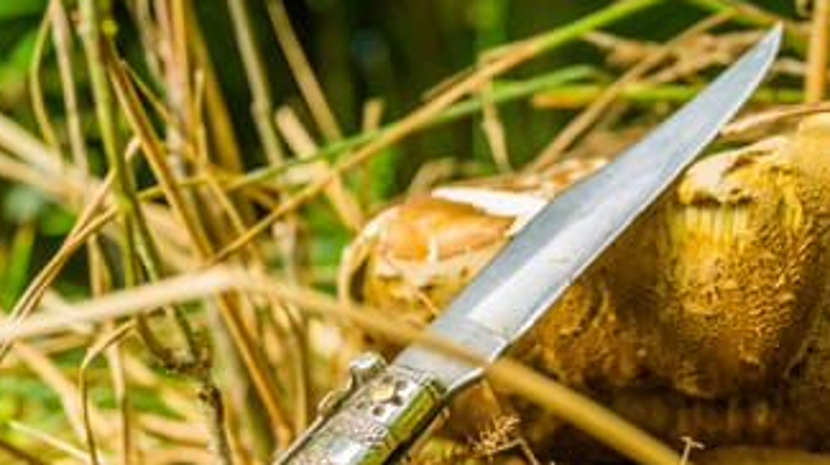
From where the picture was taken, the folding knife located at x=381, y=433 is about 242 millimeters away.
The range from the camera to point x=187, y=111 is 347 millimeters.
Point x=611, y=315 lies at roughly 283 millimeters from the camera.
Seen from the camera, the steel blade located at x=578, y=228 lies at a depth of 268 millimeters.
